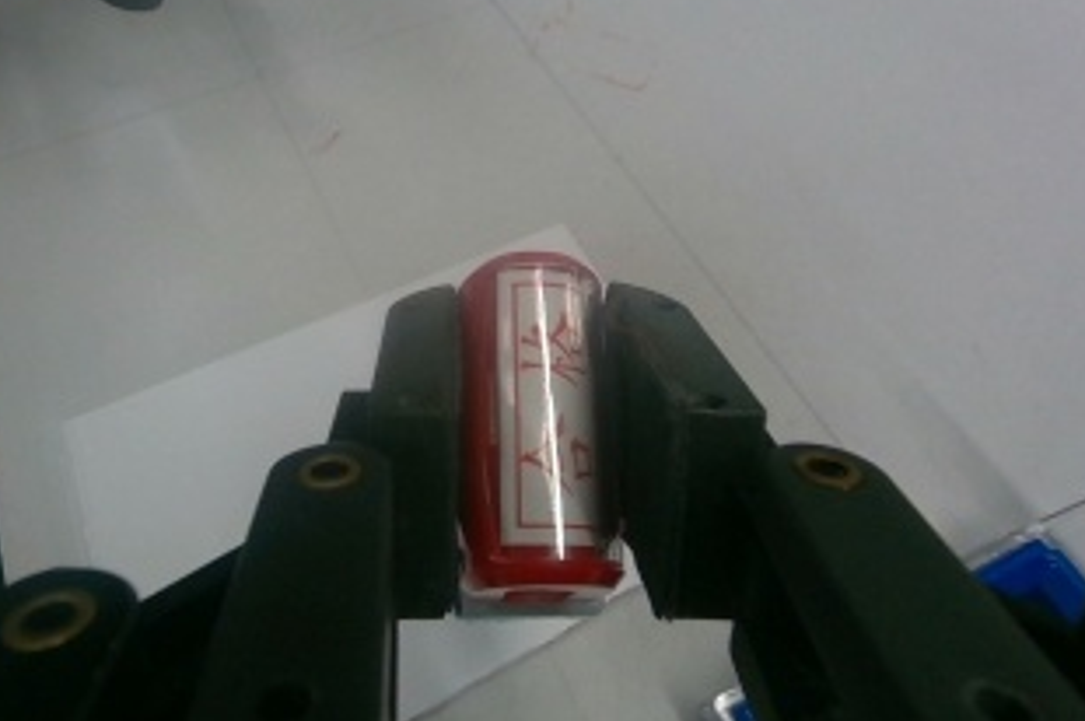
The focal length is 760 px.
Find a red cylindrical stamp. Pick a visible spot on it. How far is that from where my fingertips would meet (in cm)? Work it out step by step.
Where the fingertips would meet: at (524, 351), depth ≈ 11.2 cm
Red cylindrical stamp: at (540, 551), depth ≈ 8.2 cm
Ahead = object depth - fingertip depth = 8.2 - 11.2 = -3.0 cm
Right of the fingertips ≈ -0.1 cm
Down from the fingertips ≈ 2.0 cm
Straight-line distance = √(ahead² + right² + down²) = √((-3.0)² + (-0.1)² + 2.0²) = 3.6 cm
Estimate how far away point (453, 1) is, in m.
0.29
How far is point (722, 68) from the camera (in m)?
0.27
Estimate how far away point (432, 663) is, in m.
0.17
